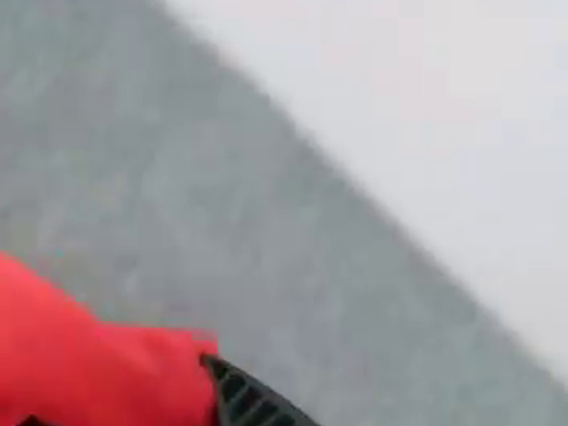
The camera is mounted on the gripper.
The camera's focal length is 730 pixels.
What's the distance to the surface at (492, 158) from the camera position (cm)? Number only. 43.6
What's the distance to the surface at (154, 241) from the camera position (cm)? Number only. 33.7
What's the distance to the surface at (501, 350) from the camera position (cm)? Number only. 50.8
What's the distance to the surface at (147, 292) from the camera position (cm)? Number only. 32.3
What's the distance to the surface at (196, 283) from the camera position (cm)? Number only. 34.5
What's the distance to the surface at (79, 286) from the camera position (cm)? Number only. 30.1
